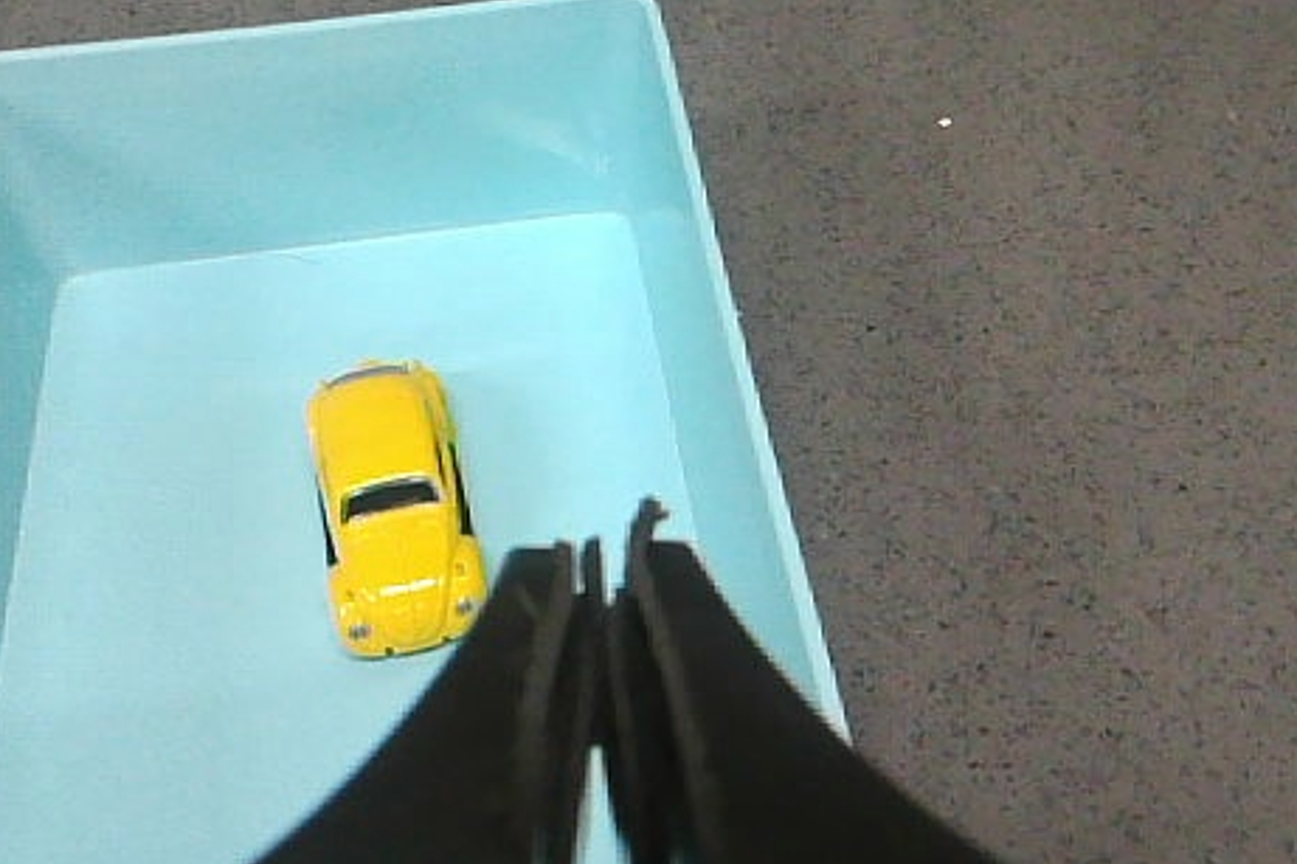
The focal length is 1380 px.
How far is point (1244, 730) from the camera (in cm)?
39.9
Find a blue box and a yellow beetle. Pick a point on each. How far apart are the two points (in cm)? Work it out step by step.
Blue box: at (60, 685), depth ~ 41.8 cm
Yellow beetle: at (403, 553), depth ~ 41.1 cm
Gap across the image ~ 11.2 cm
Depth gap = 41.8 - 41.1 = 0.7 cm
Total distance = sqrt(gap across the image**2 + depth gap**2) = sqrt(11.2**2 + 0.7**2) = 11.2 cm
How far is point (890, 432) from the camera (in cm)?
47.0
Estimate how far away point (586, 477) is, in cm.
46.2
